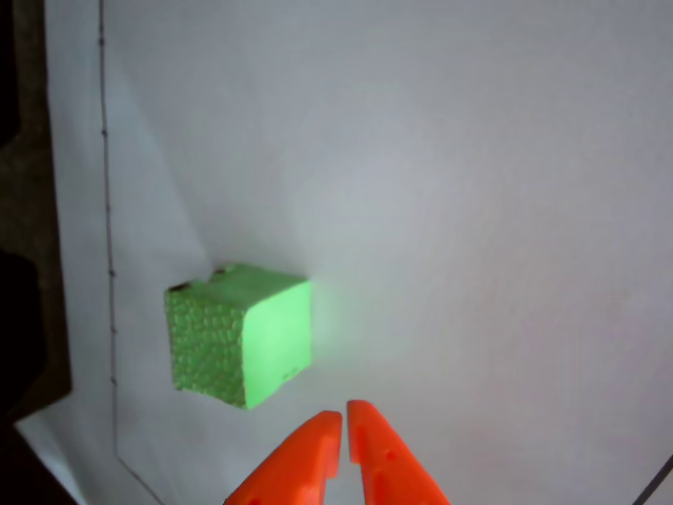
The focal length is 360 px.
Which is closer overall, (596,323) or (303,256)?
(596,323)

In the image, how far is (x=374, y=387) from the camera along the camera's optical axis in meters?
0.13

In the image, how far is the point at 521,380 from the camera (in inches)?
4.03

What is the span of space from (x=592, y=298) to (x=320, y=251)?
0.08 meters

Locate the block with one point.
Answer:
(240, 335)

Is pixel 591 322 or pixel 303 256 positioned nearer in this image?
pixel 591 322

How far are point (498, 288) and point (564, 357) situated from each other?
23mm

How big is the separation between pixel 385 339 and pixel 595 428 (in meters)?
0.06

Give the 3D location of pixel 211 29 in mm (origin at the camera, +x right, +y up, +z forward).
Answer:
(-45, 84, 134)

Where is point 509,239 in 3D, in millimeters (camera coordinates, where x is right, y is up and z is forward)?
(46, 5, 96)

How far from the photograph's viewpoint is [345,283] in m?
0.13

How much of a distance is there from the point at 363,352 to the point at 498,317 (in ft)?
0.16

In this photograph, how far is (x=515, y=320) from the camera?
0.10 metres

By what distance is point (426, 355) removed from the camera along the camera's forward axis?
116 millimetres

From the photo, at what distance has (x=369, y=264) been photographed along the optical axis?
0.395ft

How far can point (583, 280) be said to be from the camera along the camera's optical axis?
89 mm

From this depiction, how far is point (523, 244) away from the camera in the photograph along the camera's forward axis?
94mm
